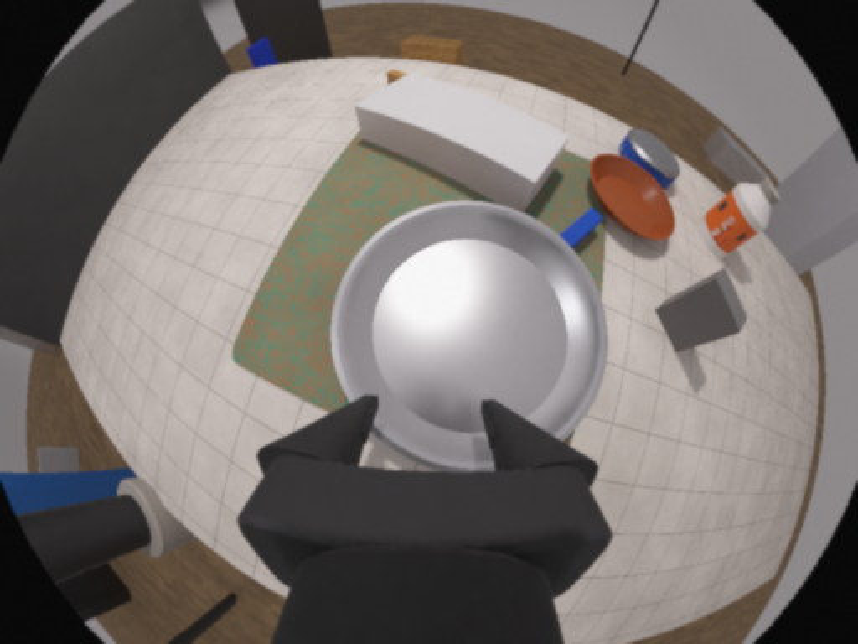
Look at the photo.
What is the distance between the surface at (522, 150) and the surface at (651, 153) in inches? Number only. 8
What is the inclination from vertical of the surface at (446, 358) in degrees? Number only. 90
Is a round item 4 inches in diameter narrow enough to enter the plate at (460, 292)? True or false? true
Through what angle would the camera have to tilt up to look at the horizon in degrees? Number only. 75
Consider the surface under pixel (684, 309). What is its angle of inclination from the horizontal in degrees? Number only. 90
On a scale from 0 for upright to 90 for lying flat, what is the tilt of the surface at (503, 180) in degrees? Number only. 0
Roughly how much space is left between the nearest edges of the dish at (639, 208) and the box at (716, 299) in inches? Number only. 2
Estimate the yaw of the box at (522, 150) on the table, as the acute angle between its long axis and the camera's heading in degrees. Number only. 54
